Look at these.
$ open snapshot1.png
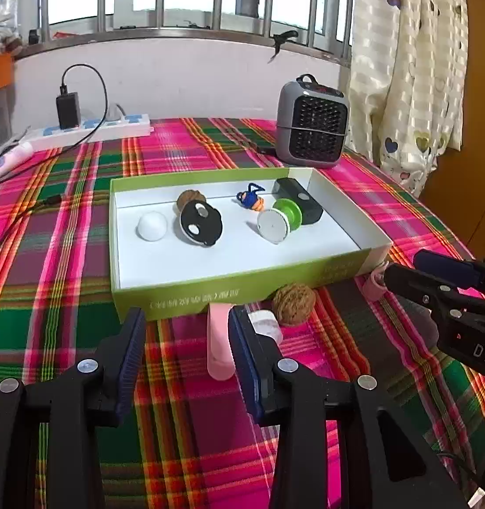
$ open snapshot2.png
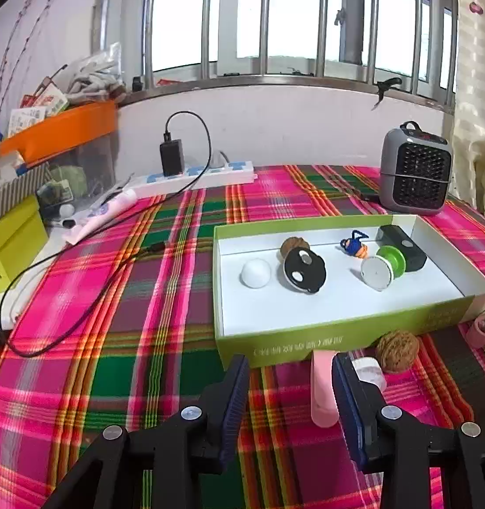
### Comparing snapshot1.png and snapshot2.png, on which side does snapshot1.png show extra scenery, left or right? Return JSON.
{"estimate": "right"}

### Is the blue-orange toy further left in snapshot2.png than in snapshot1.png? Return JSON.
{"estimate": "no"}

